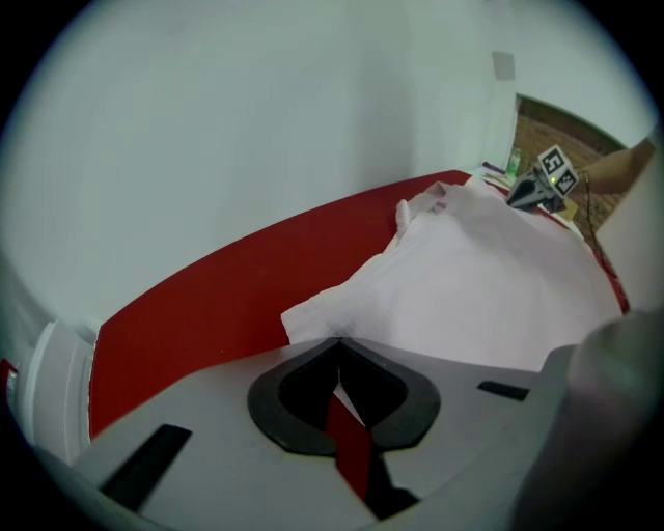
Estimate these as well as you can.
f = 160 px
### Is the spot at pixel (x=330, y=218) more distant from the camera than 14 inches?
No

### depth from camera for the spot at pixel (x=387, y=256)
About 6.1 inches

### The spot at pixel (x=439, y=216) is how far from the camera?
About 9.0 inches

